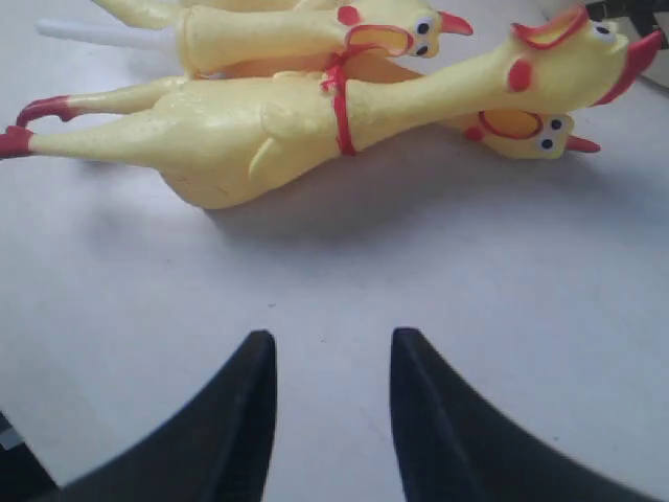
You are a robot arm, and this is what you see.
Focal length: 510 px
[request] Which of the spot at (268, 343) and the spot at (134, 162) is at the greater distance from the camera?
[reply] the spot at (134, 162)
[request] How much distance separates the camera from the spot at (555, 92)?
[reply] 26.5cm
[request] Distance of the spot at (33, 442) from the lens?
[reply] 32.0cm
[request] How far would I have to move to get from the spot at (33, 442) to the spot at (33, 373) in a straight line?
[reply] 4.2cm
